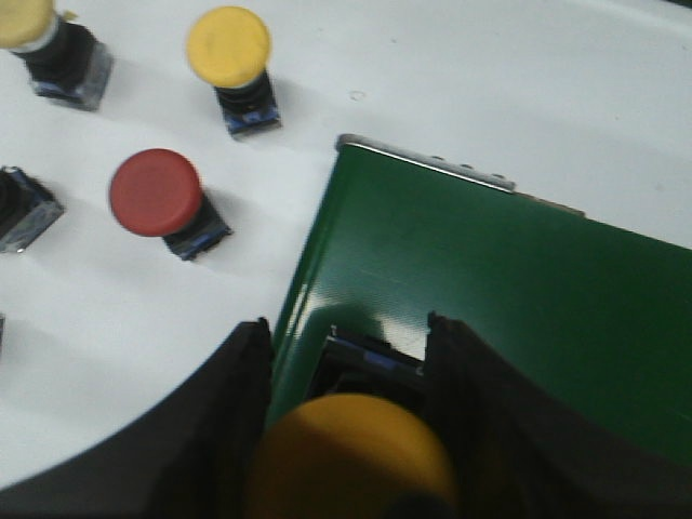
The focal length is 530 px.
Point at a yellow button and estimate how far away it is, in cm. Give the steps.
Pixel: (229, 42)
Endpoints: (187, 47), (270, 47)
Size in pixels = 270 - 187 = 83 px
Real size ≈ 3.7 cm
Depth = focal length * real size / size in pixels = 530 * 3.7 / 83 = 23.6 cm
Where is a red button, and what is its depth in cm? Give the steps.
Pixel: (155, 186)
Endpoints: (109, 193), (201, 193)
Size in pixels = 201 - 109 = 92 px
Real size ≈ 3.8 cm
Depth = focal length * real size / size in pixels = 530 * 3.8 / 92 = 21.9 cm
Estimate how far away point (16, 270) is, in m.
0.291
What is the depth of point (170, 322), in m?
0.287
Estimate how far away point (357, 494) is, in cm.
9.3
